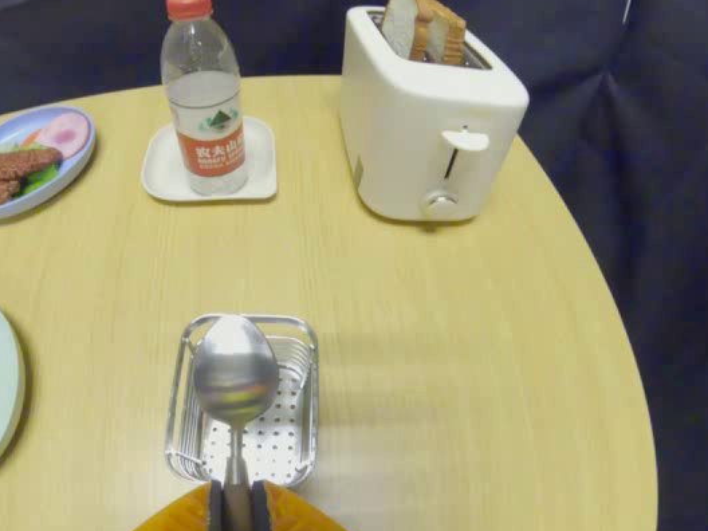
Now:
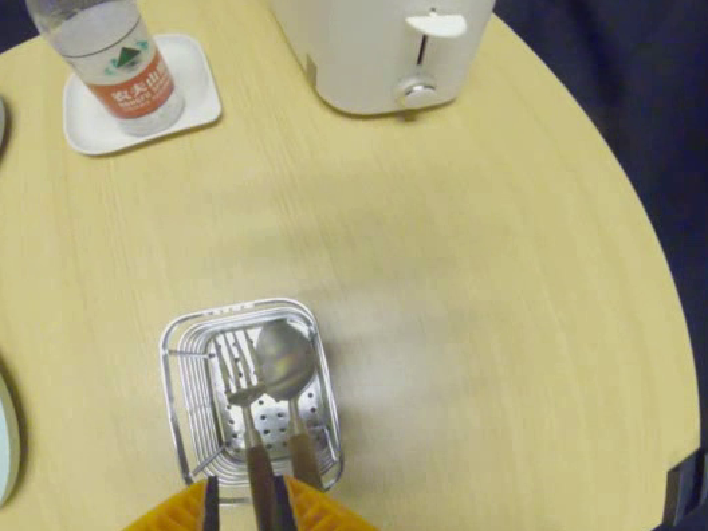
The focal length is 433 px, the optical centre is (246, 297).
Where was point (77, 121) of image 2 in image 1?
[154, 166]
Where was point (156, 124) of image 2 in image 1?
[220, 187]
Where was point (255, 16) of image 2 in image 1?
[323, 120]
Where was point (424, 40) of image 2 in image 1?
[454, 155]
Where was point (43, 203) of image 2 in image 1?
[105, 229]
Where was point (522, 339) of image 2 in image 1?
[492, 423]
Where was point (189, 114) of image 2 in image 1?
[250, 187]
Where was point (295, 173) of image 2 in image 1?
[325, 253]
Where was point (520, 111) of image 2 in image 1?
[529, 233]
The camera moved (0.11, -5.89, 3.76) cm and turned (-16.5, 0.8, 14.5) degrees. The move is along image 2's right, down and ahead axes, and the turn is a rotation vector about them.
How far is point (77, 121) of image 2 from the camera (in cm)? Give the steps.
Same point in image 1: (154, 166)
Lens distortion: too large to triangulate
Depth by eye ≈ 34.9 cm
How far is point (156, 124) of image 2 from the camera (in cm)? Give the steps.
Same point in image 1: (220, 187)
Lens distortion: too large to triangulate
Depth by eye ≈ 31.9 cm
